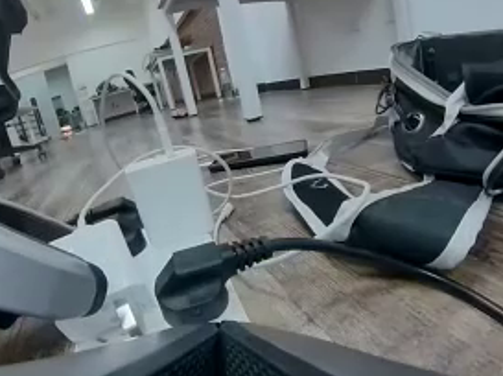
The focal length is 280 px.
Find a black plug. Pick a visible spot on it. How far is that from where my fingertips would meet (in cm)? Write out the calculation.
Where the fingertips would meet: pixel (209, 318), depth ≈ 10.7 cm
Black plug: pixel (192, 282), depth ≈ 12.6 cm
Forward = object depth - fingertip depth = 12.6 - 10.7 = 1.9 cm
Right of the fingertips ≈ -0.9 cm
Down from the fingertips ≈ -0.9 cm
Total distance = √(forward² + right² + down²) = √(1.9² + (-0.9)² + (-0.9)²) = 2.3 cm
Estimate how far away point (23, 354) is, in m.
0.152
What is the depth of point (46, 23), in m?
4.774
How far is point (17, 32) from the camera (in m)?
1.220
